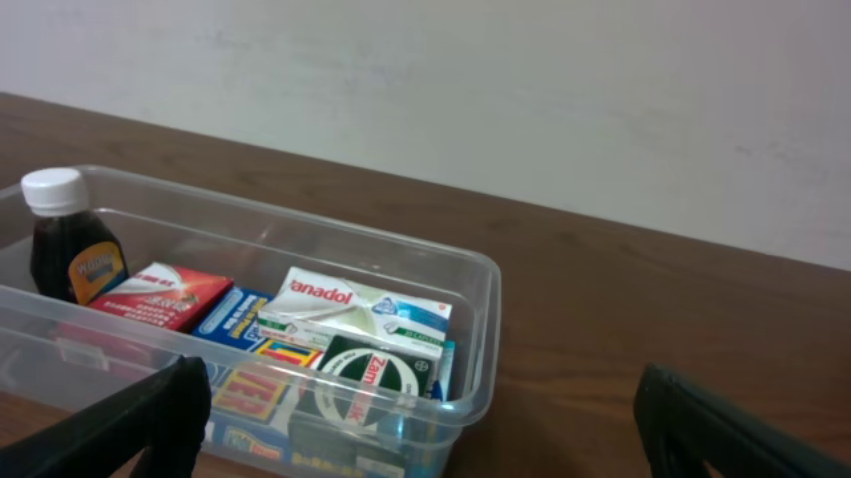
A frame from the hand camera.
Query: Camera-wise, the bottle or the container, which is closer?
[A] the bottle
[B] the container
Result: [A]
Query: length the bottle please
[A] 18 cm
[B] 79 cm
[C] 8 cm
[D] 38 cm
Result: [C]
